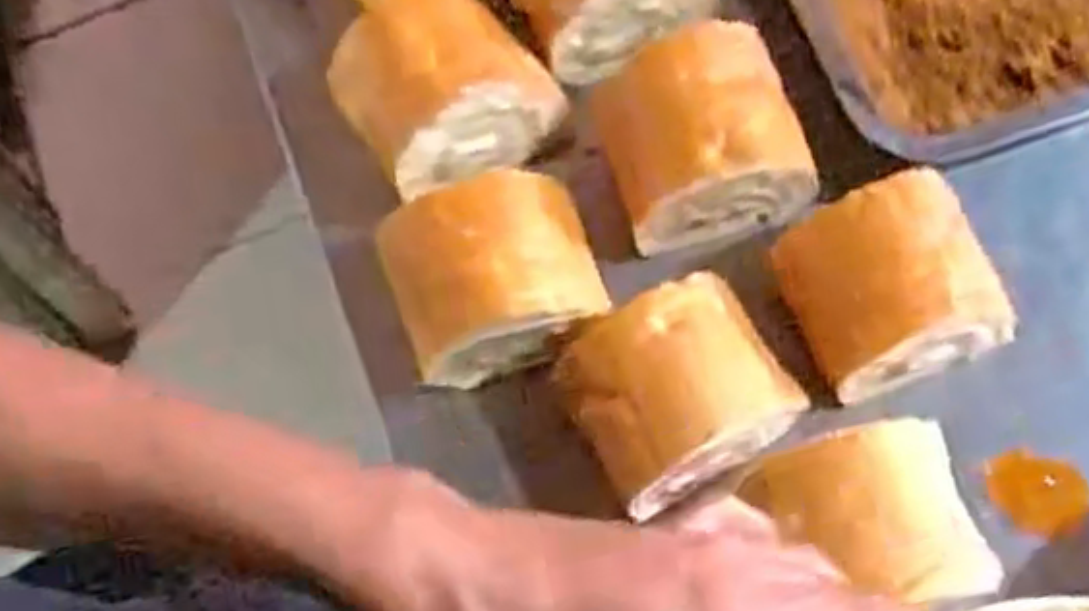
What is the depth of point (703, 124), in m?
0.54
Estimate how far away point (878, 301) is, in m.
0.51
